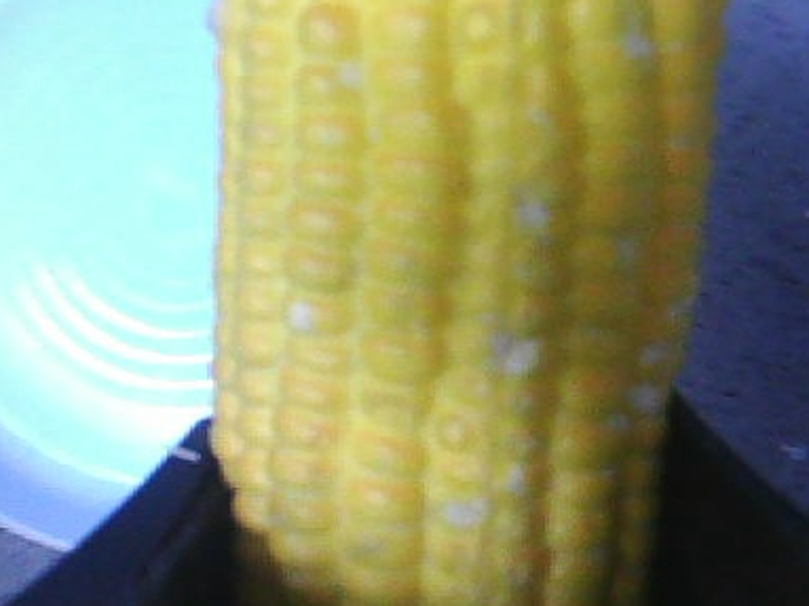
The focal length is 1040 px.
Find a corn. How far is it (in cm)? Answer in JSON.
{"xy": [469, 15], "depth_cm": 8.2}
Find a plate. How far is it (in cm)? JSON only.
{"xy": [15, 144], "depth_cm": 28.9}
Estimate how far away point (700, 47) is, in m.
0.09
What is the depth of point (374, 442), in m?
0.09
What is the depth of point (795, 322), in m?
0.27
